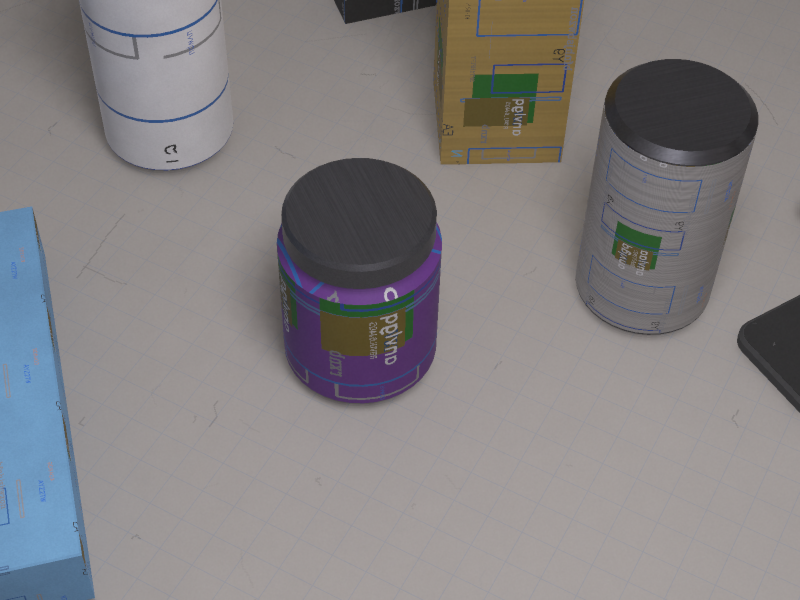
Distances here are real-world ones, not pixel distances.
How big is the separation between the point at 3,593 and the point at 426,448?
7.55 inches

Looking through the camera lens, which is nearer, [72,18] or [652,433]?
[652,433]

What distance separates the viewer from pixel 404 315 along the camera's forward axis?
616mm

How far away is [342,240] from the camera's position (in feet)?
1.96

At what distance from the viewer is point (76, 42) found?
821 mm

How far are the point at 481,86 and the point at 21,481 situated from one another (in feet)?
0.97

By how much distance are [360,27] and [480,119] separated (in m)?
0.13

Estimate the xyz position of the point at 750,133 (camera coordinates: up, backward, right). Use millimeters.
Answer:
(70, -609, 148)

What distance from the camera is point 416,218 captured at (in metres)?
0.61

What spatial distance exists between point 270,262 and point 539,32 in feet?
0.57

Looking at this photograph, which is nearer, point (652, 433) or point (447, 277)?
point (652, 433)

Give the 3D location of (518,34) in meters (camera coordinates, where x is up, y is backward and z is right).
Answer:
(0.128, -0.696, 0.057)

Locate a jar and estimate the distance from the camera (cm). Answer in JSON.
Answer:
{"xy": [359, 279], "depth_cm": 59.4}

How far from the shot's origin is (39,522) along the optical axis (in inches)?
22.77

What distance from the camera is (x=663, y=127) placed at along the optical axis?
0.61m

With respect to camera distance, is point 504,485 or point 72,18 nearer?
point 504,485

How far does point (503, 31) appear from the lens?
0.69 metres

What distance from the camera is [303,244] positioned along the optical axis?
59.6 cm
